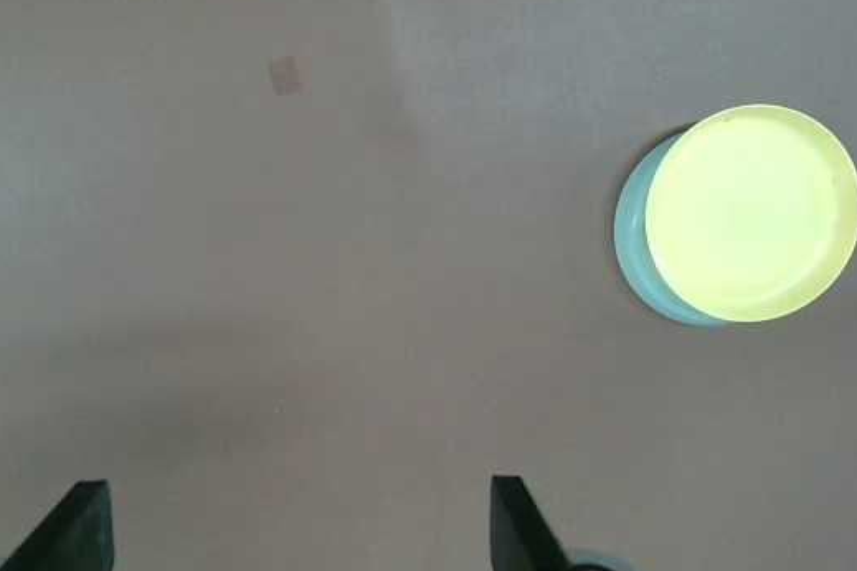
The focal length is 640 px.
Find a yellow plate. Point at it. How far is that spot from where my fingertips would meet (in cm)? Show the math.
Where the fingertips would meet: pixel (303, 489), depth ≈ 16.4 cm
Yellow plate: pixel (753, 212), depth ≈ 55.2 cm
Ahead = object depth − fingertip depth = 55.2 − 16.4 = 38.8 cm
Right of the fingertips ≈ 36.7 cm
Down from the fingertips ≈ -9.4 cm
Straight-line distance = √(ahead² + right² + down²) = √(38.8² + 36.7² + (-9.4)²) = 54.2 cm
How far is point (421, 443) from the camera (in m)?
0.599
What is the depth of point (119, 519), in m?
0.611
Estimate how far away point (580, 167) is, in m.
0.570
